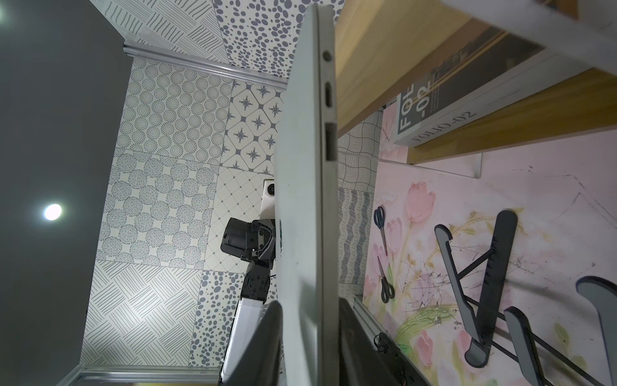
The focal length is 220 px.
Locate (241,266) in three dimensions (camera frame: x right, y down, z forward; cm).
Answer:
(-23.8, 26.7, 79.8)

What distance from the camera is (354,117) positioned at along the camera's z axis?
0.22m

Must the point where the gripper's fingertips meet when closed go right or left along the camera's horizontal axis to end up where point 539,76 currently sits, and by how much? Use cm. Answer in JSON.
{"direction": "right", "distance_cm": 20.7}

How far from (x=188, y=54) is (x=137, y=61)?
17.9cm

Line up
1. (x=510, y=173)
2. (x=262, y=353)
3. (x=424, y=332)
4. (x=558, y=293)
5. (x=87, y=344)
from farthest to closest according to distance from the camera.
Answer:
(x=87, y=344) > (x=424, y=332) > (x=510, y=173) > (x=558, y=293) > (x=262, y=353)

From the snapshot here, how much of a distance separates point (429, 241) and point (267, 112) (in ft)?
2.20

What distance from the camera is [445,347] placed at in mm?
454

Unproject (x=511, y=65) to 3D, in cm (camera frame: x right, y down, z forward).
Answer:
(19.2, -10.7, 20.1)

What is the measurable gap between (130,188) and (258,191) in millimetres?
424

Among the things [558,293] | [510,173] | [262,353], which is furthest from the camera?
[510,173]

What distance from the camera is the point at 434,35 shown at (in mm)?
116

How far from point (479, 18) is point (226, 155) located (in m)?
0.80

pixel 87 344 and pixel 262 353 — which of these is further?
pixel 87 344

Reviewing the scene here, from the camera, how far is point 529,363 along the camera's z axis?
280 mm

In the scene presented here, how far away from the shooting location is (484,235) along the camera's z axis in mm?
410

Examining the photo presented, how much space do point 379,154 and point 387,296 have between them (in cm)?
47.1

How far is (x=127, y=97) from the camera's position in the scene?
0.74 metres

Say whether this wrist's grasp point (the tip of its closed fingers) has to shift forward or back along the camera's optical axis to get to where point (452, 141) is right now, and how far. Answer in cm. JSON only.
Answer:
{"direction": "forward", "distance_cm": 21.3}

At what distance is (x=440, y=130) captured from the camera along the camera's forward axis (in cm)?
31.2

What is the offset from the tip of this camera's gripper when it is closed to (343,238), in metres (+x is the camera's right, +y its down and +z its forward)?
(0.154, 0.135, 0.781)

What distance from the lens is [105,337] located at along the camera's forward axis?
28.24 inches

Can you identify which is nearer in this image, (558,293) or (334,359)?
(334,359)

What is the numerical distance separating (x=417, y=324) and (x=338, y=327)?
23.77 inches

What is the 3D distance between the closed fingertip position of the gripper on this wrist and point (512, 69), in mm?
266

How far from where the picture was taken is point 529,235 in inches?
13.36

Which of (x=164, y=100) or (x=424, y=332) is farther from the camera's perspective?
(x=164, y=100)

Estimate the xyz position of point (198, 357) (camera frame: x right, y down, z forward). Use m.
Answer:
(-0.382, 0.561, 0.771)
